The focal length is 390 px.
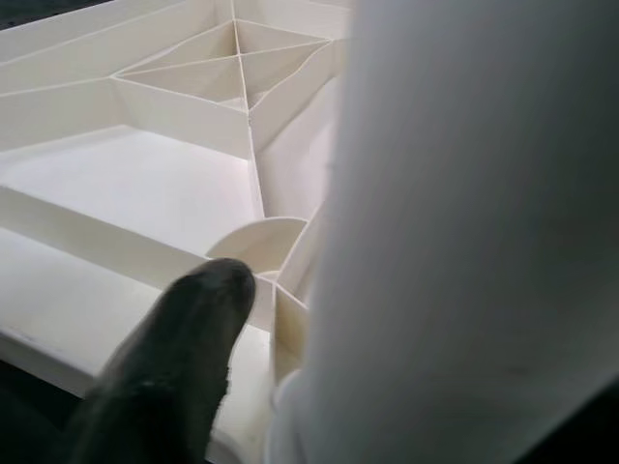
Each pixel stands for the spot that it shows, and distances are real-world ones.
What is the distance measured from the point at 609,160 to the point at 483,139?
0.024 metres

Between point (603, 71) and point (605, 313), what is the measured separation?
0.048 meters

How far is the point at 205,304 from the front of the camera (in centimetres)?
7.3

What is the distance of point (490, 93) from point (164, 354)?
0.289ft

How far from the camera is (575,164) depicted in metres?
0.077

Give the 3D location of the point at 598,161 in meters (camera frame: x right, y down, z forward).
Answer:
(0.056, -0.013, 0.076)

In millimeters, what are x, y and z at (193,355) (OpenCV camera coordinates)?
(-19, 21, 63)

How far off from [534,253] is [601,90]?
0.034m

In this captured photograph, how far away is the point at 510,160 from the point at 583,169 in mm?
13

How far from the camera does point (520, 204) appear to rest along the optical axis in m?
0.083

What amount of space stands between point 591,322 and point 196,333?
0.077m

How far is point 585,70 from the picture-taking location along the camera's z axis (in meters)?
0.078

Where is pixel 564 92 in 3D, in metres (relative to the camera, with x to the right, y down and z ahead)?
(0.052, -0.028, 0.080)

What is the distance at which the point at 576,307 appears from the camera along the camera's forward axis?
79 mm

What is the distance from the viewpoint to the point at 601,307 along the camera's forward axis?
0.255ft

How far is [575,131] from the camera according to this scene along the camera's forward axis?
0.256 feet

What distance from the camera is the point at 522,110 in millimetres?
84

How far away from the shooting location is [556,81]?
81mm
